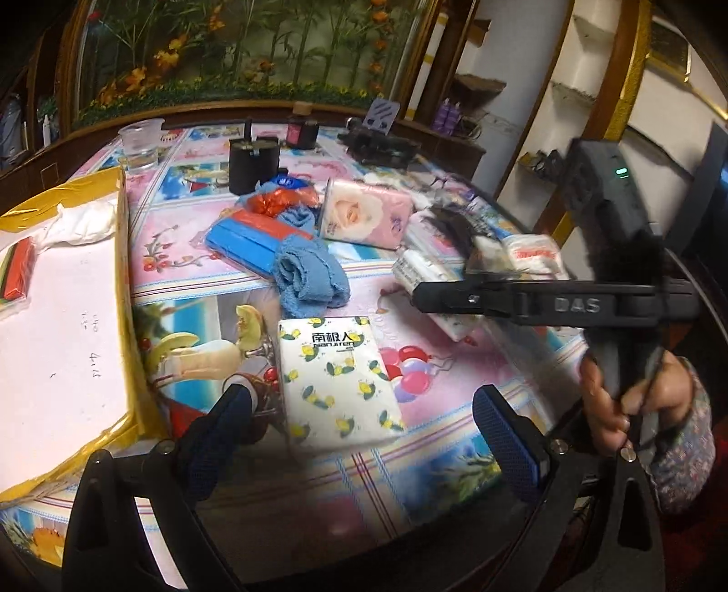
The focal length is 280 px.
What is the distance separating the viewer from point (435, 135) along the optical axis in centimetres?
133.9

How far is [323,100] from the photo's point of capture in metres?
1.146

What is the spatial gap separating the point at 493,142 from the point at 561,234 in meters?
0.783

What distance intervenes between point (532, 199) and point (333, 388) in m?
1.574

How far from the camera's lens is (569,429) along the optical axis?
159 millimetres

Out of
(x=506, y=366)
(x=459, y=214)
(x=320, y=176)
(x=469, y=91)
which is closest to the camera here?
(x=506, y=366)

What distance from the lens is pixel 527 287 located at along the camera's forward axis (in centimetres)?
10.6

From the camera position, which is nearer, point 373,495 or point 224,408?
point 224,408

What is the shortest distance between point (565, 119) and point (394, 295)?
4.977 feet

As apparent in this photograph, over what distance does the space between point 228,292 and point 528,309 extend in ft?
0.607

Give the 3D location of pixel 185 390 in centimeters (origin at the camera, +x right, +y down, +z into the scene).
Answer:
(-9.8, 4.6, 12.6)

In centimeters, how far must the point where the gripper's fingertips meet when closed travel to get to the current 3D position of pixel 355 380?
0.4

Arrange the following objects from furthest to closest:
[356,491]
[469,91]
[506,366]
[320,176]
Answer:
[469,91] → [320,176] → [506,366] → [356,491]

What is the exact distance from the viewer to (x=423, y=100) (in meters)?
1.388

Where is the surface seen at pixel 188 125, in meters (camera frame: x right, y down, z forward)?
(-0.446, -0.461, 0.497)

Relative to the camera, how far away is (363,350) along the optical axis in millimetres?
146

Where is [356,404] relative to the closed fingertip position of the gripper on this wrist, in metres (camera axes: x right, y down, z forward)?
(-0.003, 0.011, -0.006)

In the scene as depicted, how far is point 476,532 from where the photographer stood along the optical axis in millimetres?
106

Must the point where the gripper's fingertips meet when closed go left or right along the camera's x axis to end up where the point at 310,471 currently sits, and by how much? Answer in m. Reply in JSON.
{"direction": "left", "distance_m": 0.026}

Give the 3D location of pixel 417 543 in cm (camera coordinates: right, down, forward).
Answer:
(2.7, 11.7, 9.9)

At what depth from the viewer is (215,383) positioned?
0.136m

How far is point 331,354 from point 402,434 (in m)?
0.053

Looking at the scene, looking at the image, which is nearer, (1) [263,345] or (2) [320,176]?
(1) [263,345]

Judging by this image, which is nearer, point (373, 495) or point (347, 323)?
point (373, 495)

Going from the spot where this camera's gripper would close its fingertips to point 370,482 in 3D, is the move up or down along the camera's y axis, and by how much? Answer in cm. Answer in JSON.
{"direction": "down", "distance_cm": 5.3}

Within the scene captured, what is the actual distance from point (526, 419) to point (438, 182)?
0.505 meters

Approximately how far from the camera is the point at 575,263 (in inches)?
43.60
